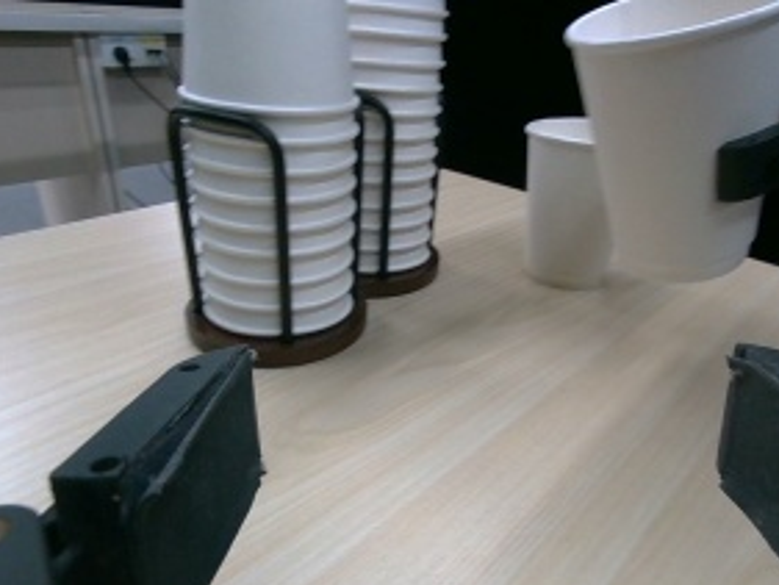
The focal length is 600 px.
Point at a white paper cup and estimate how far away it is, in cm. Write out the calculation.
Location: (566, 231)
Edge pixels: (568, 117), (568, 286)
Span in the image = 286 - 117 = 169 px
Real span ≈ 12.2 cm
Distance from the camera = focal length * real span / span in the image = 600 * 12.2 / 169 = 43.3 cm
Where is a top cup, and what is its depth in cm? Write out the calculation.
Location: (264, 62)
Edge pixels: (187, 55), (347, 55)
Span in the image = 347 - 187 = 160 px
Real span ≈ 7.3 cm
Distance from the camera = focal length * real span / span in the image = 600 * 7.3 / 160 = 27.4 cm
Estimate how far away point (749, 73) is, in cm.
21.9
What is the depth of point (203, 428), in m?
0.08
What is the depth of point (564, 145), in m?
0.39
